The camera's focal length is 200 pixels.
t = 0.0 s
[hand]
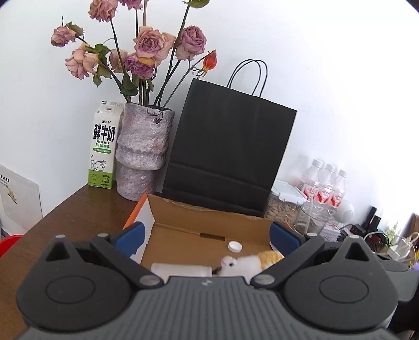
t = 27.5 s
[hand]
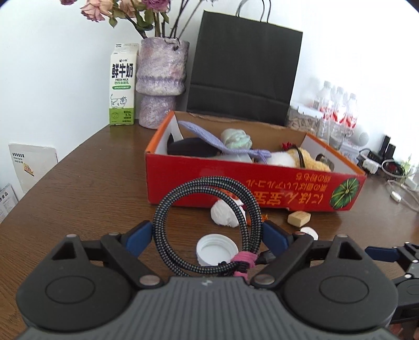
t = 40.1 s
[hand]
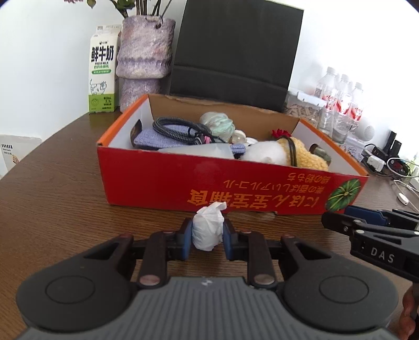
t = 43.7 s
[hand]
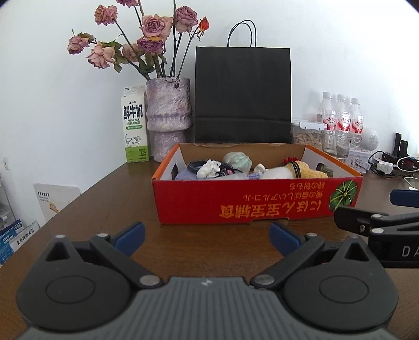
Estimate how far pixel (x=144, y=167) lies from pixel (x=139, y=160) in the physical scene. 6.4 cm
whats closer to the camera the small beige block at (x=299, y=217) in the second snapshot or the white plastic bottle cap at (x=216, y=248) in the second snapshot the white plastic bottle cap
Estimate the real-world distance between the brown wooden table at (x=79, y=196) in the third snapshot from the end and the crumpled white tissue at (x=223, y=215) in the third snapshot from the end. 20.2 cm
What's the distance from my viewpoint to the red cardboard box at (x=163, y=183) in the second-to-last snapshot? 17.2 cm
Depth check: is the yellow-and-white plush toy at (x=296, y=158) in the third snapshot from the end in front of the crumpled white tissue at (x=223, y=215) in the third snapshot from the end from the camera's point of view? no
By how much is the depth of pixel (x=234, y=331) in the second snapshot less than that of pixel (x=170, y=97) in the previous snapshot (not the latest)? 30.1 cm
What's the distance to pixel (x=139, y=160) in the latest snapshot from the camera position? 57.0 cm
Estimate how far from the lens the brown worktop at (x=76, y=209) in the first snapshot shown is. 36.5 cm
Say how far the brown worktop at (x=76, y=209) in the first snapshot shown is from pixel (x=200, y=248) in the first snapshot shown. 29.2 cm
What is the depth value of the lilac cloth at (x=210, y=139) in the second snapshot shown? 24.5 cm
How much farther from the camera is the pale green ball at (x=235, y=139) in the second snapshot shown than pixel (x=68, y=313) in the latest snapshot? 33.7 cm
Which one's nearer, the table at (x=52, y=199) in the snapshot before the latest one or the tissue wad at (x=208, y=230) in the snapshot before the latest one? the tissue wad
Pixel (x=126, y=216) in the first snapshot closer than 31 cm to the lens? no
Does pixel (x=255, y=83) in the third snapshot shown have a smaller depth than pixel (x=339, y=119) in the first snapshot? yes
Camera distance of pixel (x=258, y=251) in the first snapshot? 41.1 cm
